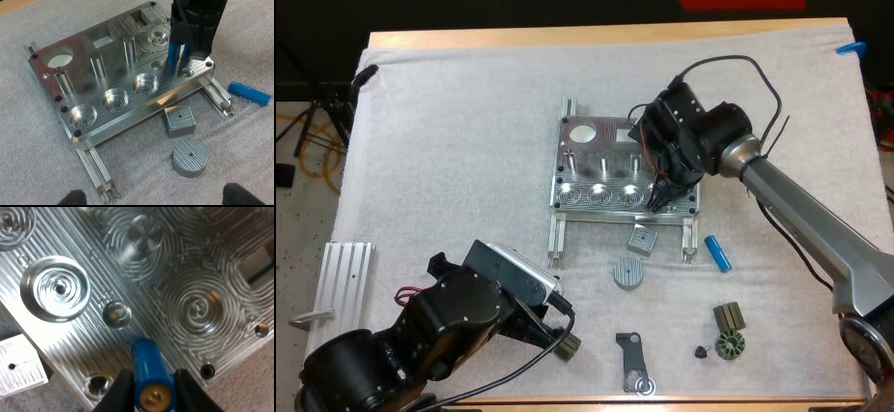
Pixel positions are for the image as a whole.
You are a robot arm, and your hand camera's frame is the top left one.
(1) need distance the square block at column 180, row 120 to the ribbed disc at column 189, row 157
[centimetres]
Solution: 6.0 centimetres
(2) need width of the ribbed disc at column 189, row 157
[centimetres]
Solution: 4.9 centimetres
